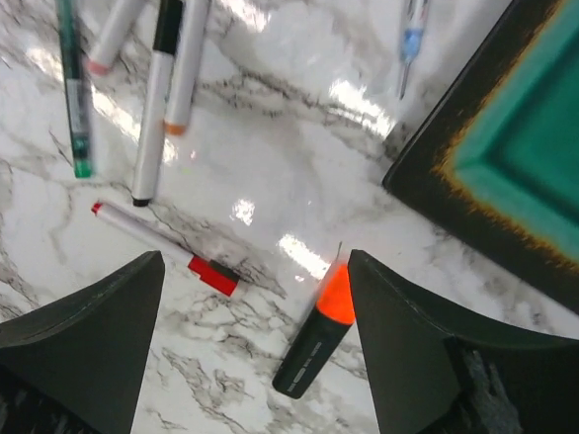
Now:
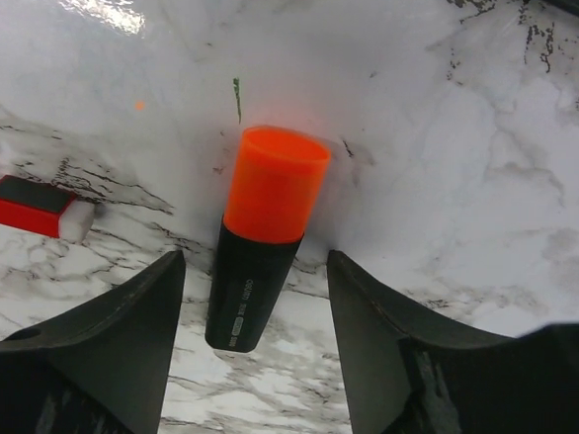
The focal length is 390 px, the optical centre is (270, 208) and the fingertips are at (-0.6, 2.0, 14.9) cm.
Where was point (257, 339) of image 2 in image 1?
[304, 390]
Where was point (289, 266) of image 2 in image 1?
[339, 341]
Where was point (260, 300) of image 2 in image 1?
[318, 359]
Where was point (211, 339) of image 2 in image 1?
[278, 383]
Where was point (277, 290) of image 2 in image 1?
[328, 355]
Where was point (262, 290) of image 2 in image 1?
[323, 351]
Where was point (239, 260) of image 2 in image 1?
[317, 329]
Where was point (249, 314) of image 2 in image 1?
[309, 367]
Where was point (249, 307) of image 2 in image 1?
[311, 362]
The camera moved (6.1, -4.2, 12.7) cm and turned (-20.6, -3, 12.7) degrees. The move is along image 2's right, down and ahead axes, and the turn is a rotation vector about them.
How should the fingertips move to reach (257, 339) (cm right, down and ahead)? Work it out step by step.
In image 1: (304, 390)
Lens distortion: small
Without the rotation = (304, 390) rotated by (20.6, 3, -12.7) degrees = (342, 227)
Shift in y = 227 - 339 = -112 px
Pixels from centre = 227 - 208 = 19 px
Depth = (focal length * move down - pixels from centre * move ahead) / shift = (390 * (-4.2) - 19 * 12.7) / (-112) = (-1638 - 241.3) / (-112) = -1879.3 / (-112) = 16.8 cm
Right of the camera = (x - centre x) * depth / focal length = (257 - 270) * 16.8 / 390 = -0.6 cm
Down from the camera = (y - centre y) * depth / focal length = (339 - 208) * 16.8 / 390 = 5.6 cm
Offset = (right, down, depth) - fingertips = (-0.6, 5.6, 16.8) - (-0.6, 2.0, 14.9) = (0.0, 3.6, 1.9) cm
Between the fingers? no
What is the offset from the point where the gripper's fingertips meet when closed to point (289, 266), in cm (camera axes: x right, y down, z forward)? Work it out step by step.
In image 1: (339, 341)
Lens distortion: small
Without the rotation = (339, 341) rotated by (20.6, 3, -12.7) degrees = (368, 178)
Shift in y = 178 - 266 = -88 px
Pixels from centre = 178 - 208 = -30 px
Depth = (focal length * move down - pixels from centre * move ahead) / shift = (390 * (-4.2) - (-30) * 12.7) / (-88) = (-1638 - (-381)) / (-88) = -1257 / (-88) = 14.3 cm
Right of the camera = (x - centre x) * depth / focal length = (289 - 270) * 14.3 / 390 = 0.7 cm
Down from the camera = (y - centre y) * depth / focal length = (266 - 208) * 14.3 / 390 = 2.1 cm
Offset = (right, down, depth) - fingertips = (0.7, 2.1, 14.3) - (-0.6, 2.0, 14.9) = (1.3, 0.1, -0.6) cm
Between the fingers? yes
